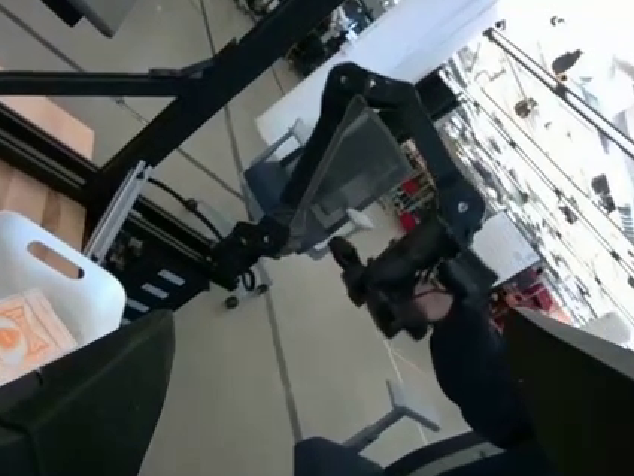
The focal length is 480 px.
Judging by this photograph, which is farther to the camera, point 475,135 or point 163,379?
point 475,135

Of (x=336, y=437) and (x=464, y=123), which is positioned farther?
(x=464, y=123)

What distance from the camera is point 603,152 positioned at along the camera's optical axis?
13.660 feet

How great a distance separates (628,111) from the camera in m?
3.914

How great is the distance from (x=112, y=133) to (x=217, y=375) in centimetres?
136.1

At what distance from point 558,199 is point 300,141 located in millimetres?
3067

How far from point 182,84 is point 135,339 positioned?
1.711 ft

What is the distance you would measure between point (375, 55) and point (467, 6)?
0.703 meters

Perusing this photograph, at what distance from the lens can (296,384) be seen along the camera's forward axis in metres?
2.456

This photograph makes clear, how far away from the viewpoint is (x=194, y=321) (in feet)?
6.794

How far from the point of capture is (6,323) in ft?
1.271

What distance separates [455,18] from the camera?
344.6cm

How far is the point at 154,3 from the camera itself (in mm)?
4072

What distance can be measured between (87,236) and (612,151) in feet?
14.711

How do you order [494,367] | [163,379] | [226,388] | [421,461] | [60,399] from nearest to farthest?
[60,399] < [163,379] < [494,367] < [421,461] < [226,388]

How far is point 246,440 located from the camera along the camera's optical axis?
189.3 centimetres

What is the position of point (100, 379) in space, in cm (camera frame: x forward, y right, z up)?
(7.3, -3.4, -2.2)

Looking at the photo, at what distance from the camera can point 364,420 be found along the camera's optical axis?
2.836m

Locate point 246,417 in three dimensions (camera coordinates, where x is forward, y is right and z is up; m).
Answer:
(1.980, -0.292, -0.741)

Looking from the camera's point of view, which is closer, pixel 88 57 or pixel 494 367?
pixel 494 367

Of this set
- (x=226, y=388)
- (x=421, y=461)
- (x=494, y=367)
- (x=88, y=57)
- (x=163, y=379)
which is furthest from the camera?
(x=88, y=57)

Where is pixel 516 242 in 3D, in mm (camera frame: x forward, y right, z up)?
(4758, 1938, -44)

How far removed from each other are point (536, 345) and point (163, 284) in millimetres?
709
